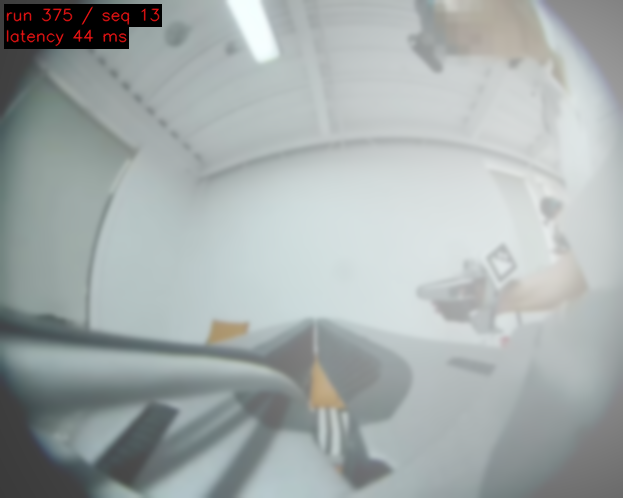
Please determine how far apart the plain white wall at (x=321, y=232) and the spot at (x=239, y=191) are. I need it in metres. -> approx 1.20 m
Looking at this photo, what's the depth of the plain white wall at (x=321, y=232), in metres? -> The plain white wall at (x=321, y=232) sits about 1.30 m away.
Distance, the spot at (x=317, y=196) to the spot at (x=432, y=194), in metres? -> Approximately 1.18 m.
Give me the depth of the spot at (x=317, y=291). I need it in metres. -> It's about 1.16 m away.
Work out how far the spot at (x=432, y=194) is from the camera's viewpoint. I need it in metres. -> It's roughly 1.19 m from the lens.
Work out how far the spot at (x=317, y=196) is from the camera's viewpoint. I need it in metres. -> Roughly 1.42 m from the viewpoint.
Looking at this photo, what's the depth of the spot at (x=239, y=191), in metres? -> 1.67 m from the camera.
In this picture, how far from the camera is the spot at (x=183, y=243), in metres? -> 1.55 m, roughly.
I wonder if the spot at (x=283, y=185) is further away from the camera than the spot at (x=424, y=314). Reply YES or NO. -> YES
